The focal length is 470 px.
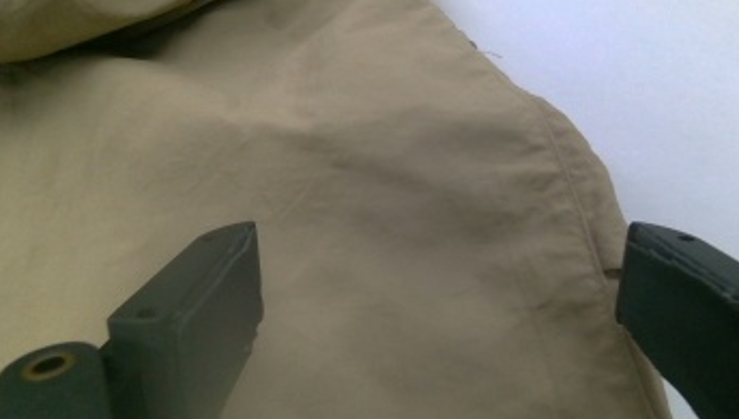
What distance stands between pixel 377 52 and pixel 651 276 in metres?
0.113

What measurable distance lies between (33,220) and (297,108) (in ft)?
0.297

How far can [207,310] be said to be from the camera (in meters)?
0.070

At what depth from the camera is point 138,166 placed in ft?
0.487

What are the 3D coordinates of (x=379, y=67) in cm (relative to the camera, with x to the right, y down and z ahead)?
(0.3, -4.5, 15.0)

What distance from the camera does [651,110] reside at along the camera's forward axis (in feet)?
0.616

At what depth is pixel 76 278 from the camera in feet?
0.433

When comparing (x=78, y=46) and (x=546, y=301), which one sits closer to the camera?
(x=546, y=301)

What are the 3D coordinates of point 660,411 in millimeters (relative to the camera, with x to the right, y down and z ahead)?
(55, 38, 84)

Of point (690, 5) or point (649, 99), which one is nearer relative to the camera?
point (649, 99)

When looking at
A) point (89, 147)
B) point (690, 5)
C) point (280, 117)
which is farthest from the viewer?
point (690, 5)

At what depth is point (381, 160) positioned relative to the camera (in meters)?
0.119

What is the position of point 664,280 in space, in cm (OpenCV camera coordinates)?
(5.0, 1.2, 7.5)

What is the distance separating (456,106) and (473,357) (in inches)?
2.50

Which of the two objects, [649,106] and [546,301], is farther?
[649,106]

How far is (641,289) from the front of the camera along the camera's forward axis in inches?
3.19

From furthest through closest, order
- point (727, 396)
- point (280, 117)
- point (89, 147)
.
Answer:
1. point (89, 147)
2. point (280, 117)
3. point (727, 396)

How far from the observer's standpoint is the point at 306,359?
0.334ft

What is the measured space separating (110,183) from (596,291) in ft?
0.466

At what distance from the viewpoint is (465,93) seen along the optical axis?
12.8 cm

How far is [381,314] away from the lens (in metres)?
0.119

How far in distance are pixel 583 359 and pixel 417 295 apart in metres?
0.044

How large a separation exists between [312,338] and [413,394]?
28mm
